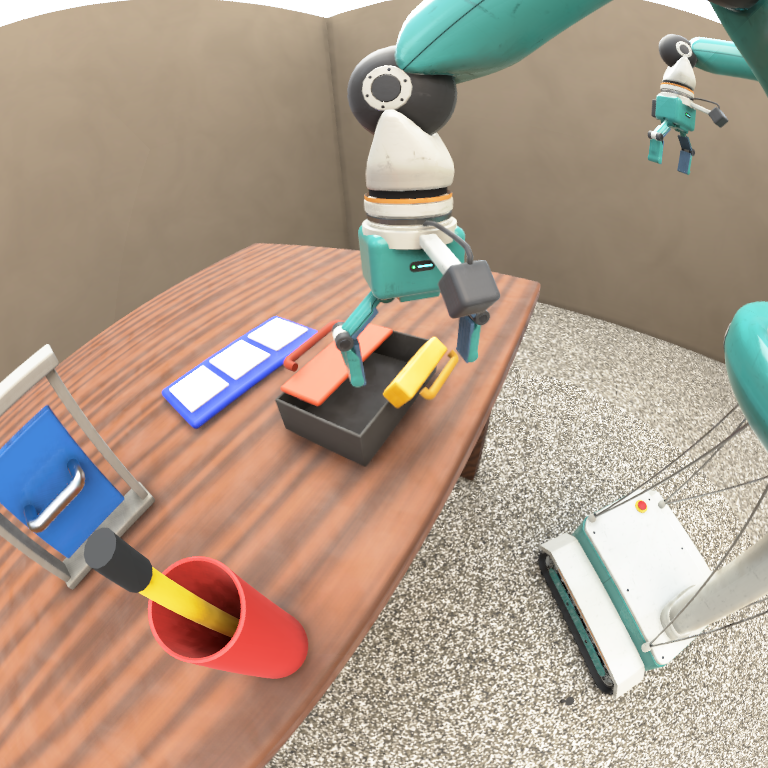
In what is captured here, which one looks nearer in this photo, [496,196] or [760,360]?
[760,360]

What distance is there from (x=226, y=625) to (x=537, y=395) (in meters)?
1.616

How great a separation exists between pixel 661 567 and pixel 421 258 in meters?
1.068

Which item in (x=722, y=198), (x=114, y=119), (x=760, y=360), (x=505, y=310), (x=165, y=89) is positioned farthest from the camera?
(x=722, y=198)

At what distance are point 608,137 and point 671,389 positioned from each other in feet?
4.892

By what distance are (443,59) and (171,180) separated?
1.839 m

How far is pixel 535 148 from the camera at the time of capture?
63.76 inches

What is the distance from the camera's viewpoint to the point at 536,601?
85.4cm

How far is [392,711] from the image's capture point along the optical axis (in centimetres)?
64.5

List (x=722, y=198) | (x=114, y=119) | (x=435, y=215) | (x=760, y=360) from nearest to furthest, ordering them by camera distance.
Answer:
1. (x=435, y=215)
2. (x=760, y=360)
3. (x=114, y=119)
4. (x=722, y=198)

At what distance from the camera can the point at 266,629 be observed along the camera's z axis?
17.2 centimetres

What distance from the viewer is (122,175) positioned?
3.543 feet

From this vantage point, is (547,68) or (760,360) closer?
(760,360)

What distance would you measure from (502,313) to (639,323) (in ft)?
6.483

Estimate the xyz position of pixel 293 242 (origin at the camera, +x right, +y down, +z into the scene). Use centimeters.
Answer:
(-63.7, -99.6, 224.7)

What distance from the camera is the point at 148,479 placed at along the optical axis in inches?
15.28

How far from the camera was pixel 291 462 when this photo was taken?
408mm

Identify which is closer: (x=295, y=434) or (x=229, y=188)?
(x=295, y=434)

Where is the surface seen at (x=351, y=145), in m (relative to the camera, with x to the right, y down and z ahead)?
(-0.247, -1.809, 2.193)

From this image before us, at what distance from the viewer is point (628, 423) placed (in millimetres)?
1353

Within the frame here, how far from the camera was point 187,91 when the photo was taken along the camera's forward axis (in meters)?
1.127

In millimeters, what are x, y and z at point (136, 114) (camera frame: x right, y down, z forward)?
(-1168, -1271, 978)

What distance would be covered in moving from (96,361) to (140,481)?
488 mm
